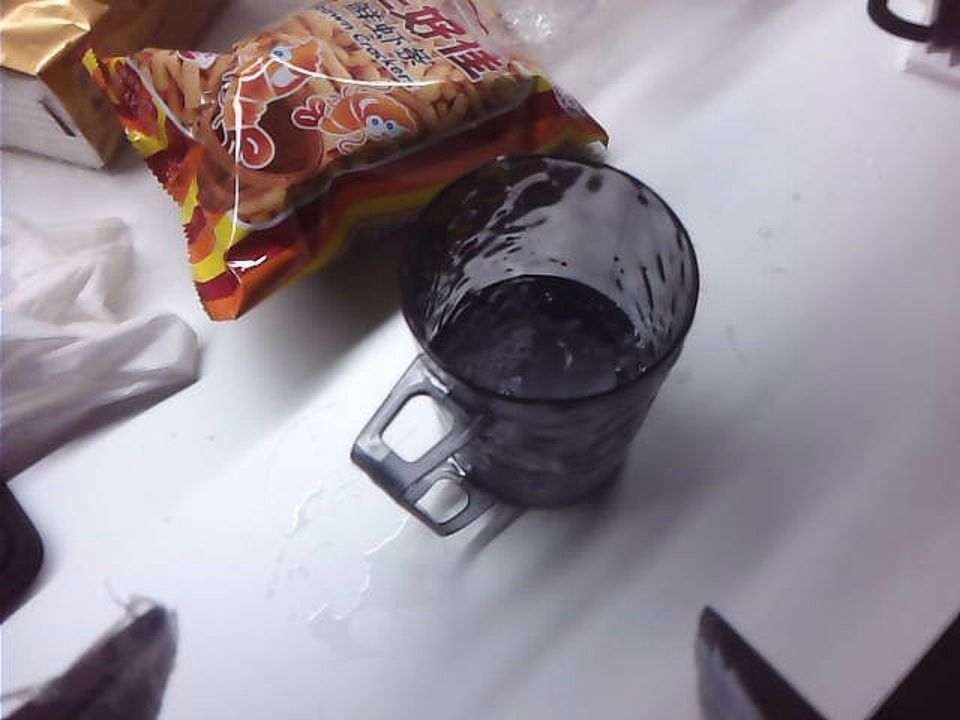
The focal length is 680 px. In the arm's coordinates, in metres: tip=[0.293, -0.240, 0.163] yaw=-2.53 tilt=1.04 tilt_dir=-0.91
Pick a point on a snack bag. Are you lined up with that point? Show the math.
Snack bag: pixel (297, 138)
Where the gripper would land, going straight down: (491, 709)
Gap right in the picture ~ -0.066 m
Gap up in the picture ~ 0.169 m
Picture right, in the arm's axes = (cos(yaw), sin(yaw)) = (cos(-2.53), sin(-2.53)) = (-0.819, -0.574)
Picture up, in the arm's axes = (-sin(yaw), cos(yaw)) = (0.574, -0.819)
Move = gap right * picture right + gap up * picture up = -0.066 * (-0.819, -0.574) + 0.169 * (0.574, -0.819) = (0.151, -0.101) m
New position = tip + move = (0.293, -0.240) + (0.151, -0.101) = (0.444, -0.341) m
Length of the move = sqrt(0.151**2 + (-0.101)**2) = 0.182 m
Lined up (within 0.02 m)? 0.182 >= 0.02, so no
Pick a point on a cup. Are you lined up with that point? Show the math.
Cup: pixel (551, 281)
Where the gripper would land, going straight down: (491, 709)
Gap right in the picture ~ 0.021 m
Gap up in the picture ~ 0.129 m
Picture right, in the arm's axes = (cos(yaw), sin(yaw)) = (cos(-2.53), sin(-2.53)) = (-0.819, -0.574)
Picture up, in the arm's axes = (-sin(yaw), cos(yaw)) = (0.574, -0.819)
Move = gap right * picture right + gap up * picture up = 0.021 * (-0.819, -0.574) + 0.129 * (0.574, -0.819) = (0.057, -0.118) m
New position = tip + move = (0.293, -0.240) + (0.057, -0.118) = (0.350, -0.358) m
Length of the move = sqrt(0.057**2 + (-0.118)**2) = 0.131 m
Lined up (within 0.02 m)? 0.131 >= 0.02, so no
